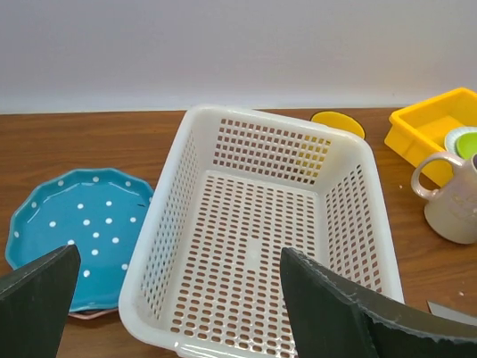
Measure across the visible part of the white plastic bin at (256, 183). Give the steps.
Real size ≈ 26.7 cm
Edge pixels: (148, 212), (400, 282)
Size in pixels = √((400 - 148)² + (282 - 212)²) = 262 px
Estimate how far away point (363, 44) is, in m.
0.656
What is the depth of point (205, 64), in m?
0.638
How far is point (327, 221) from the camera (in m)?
0.496
